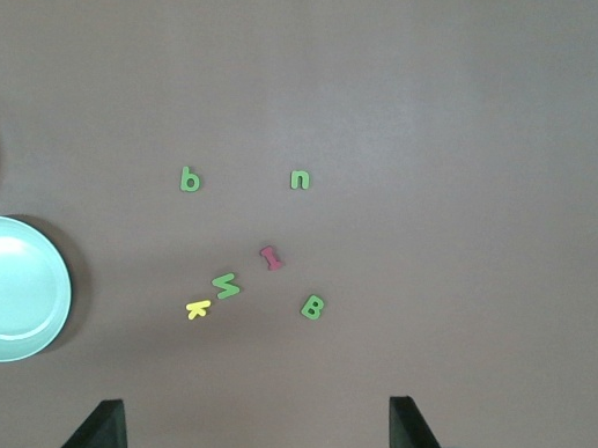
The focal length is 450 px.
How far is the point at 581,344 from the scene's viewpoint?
2.126 feet

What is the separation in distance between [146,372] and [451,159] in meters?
0.52

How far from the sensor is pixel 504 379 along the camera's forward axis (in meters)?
0.65

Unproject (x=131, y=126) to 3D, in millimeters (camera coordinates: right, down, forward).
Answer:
(-226, -130, 599)

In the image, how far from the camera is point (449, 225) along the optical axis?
0.63 m

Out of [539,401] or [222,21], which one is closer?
[222,21]

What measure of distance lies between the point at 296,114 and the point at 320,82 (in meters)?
0.05

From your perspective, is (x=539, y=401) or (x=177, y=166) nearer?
(x=177, y=166)

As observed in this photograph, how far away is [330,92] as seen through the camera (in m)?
0.61

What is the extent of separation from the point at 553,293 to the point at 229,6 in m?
0.60

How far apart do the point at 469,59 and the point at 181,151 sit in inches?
15.98

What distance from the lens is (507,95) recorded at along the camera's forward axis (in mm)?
617

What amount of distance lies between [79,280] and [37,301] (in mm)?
64

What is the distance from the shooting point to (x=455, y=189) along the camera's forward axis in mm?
624

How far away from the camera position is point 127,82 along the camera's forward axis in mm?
595

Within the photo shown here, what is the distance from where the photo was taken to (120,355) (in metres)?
0.62

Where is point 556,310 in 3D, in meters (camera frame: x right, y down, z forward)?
(0.370, 0.125, 0.643)

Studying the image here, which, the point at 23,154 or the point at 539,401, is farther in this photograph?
the point at 539,401

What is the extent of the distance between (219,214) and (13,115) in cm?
30.6

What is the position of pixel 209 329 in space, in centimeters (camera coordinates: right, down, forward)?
(-12.6, 14.9, 62.4)

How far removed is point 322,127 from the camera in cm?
61.0
